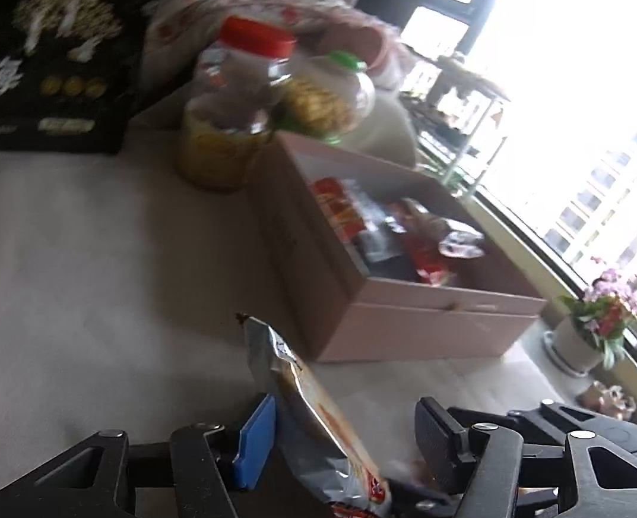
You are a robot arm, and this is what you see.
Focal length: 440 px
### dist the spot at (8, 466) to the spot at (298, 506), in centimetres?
approx. 13.7 cm

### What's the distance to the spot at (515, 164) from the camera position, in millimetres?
approx. 2490 mm

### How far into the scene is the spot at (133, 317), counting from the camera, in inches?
approx. 9.4 in

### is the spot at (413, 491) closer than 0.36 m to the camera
yes

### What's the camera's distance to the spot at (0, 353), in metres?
approx. 0.177 m

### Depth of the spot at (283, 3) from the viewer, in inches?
approx. 18.2 in

